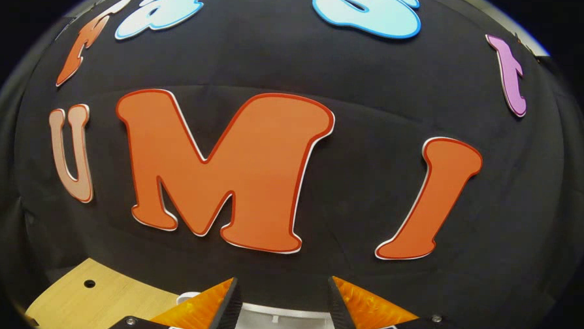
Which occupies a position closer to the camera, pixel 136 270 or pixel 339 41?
pixel 339 41

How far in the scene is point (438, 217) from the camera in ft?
1.041

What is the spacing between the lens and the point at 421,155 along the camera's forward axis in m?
0.287

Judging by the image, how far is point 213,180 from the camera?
0.292 metres

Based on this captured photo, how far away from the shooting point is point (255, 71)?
260 mm

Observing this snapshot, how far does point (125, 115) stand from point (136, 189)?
15.3cm

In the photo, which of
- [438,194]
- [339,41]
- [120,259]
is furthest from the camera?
[120,259]

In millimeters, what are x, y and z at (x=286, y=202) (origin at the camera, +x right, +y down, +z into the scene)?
(-8, 63, 304)

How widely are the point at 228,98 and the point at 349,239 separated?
316 millimetres

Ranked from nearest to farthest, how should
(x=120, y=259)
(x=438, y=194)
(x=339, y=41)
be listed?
(x=339, y=41), (x=438, y=194), (x=120, y=259)

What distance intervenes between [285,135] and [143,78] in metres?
0.263

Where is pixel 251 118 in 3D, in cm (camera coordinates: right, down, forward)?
(-5.3, -7.0, 27.1)

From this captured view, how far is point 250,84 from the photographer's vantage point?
264 mm

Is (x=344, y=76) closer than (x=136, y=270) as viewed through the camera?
Yes

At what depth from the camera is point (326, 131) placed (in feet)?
0.907

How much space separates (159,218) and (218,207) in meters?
0.137

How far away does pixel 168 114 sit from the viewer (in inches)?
10.42

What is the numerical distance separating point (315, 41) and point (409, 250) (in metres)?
0.445

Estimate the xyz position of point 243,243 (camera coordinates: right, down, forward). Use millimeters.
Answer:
(-83, 152, 329)

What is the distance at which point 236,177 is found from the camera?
29.1cm

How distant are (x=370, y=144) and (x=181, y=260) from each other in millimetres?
448

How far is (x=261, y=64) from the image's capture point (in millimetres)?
258

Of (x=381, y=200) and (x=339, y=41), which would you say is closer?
(x=339, y=41)
